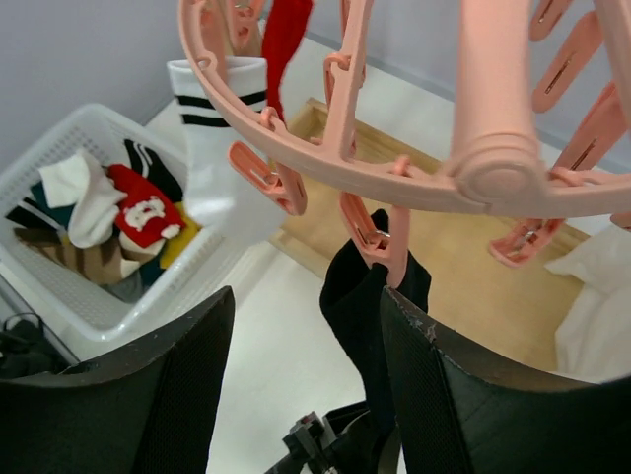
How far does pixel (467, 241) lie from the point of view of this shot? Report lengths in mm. 561 mm
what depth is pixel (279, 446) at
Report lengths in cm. 48.1 cm
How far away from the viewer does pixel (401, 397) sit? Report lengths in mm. 113 mm
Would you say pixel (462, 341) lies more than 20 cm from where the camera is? no
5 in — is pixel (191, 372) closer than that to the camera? yes
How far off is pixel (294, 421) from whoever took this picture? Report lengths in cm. 49.1 cm
